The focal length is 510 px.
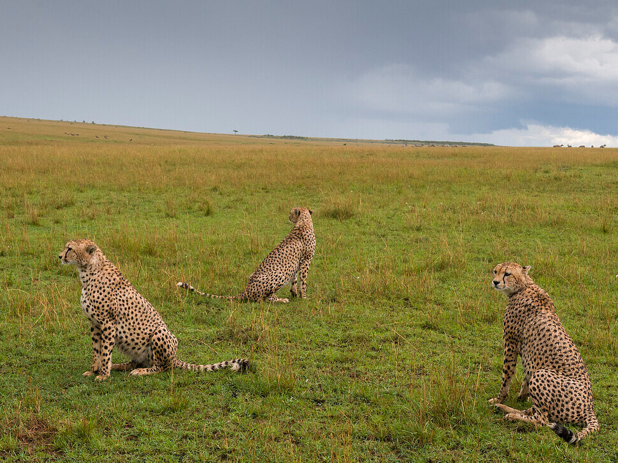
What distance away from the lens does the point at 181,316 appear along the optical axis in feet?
19.9

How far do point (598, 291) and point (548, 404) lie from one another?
13.2 ft

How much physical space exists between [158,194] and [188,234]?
5280 mm

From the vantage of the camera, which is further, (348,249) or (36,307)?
(348,249)

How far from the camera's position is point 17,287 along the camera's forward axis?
7.06 m

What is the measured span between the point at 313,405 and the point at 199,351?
5.15ft

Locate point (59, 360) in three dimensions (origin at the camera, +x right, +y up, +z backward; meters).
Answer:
(-2.35, -1.21, -4.88)

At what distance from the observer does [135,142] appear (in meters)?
51.7

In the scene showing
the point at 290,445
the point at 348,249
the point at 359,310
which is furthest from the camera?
the point at 348,249

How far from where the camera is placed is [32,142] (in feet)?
124

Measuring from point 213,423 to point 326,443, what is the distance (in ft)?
2.87

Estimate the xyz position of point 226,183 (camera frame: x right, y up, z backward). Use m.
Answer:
(-2.64, 1.53, -16.43)

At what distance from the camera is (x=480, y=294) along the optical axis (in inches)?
266

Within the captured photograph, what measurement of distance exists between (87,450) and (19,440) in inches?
19.7

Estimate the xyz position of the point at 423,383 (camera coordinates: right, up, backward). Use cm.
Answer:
(94, -125, -414)

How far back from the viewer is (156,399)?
161 inches

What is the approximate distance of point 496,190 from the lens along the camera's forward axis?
15525 millimetres

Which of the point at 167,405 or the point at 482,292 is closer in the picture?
the point at 167,405

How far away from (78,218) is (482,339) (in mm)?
9313

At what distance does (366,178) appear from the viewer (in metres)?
17.6

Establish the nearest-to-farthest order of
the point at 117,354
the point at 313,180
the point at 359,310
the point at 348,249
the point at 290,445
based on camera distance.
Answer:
the point at 290,445, the point at 117,354, the point at 359,310, the point at 348,249, the point at 313,180

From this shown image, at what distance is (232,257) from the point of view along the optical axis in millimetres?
8693
